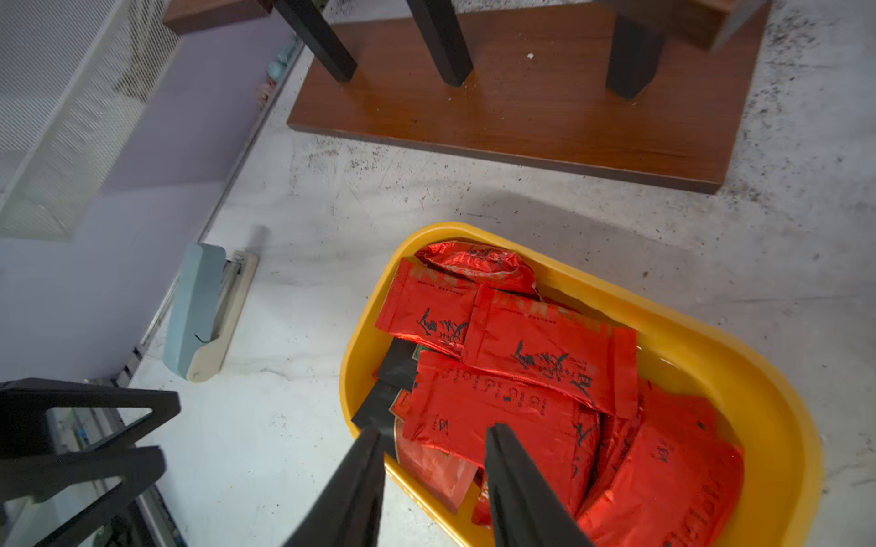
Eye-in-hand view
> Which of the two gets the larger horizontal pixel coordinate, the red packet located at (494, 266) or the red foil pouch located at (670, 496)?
The red foil pouch
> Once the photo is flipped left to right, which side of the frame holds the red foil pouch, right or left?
Left
